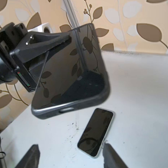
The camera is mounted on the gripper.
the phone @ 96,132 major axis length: 149 millimeters
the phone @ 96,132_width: 72 millimeters
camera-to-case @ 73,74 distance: 118 millimeters
